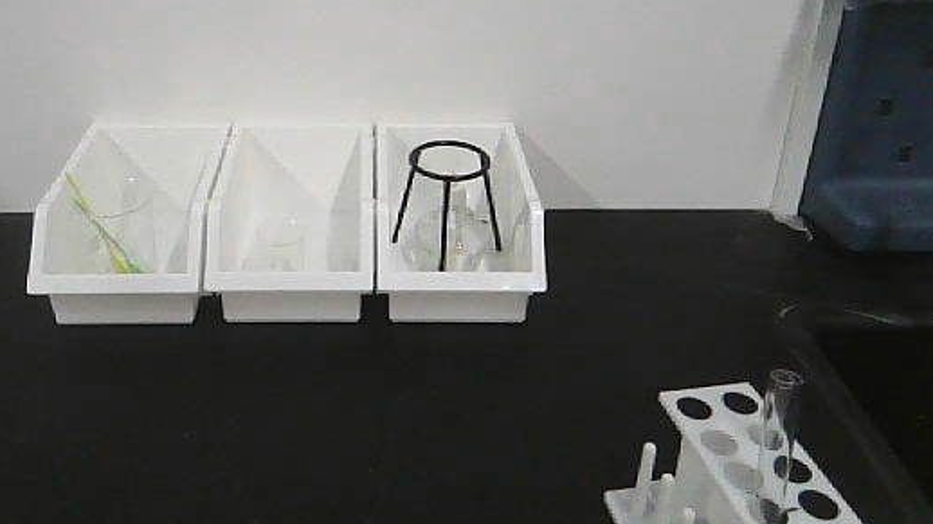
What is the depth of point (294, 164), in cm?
100.0
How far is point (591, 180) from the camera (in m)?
1.015
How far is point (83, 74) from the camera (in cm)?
96.4
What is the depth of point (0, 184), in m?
1.026
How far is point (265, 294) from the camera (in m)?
0.817
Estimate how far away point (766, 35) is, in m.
0.959
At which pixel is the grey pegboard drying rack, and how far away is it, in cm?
(876, 177), 98.2 cm
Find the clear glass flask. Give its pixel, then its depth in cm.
(467, 233), 91.3 cm
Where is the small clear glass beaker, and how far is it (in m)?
(281, 234), 0.972 m
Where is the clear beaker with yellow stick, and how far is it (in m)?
(123, 224), 0.994 m
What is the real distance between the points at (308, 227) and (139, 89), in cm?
24.3
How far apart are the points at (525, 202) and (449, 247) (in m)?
0.108
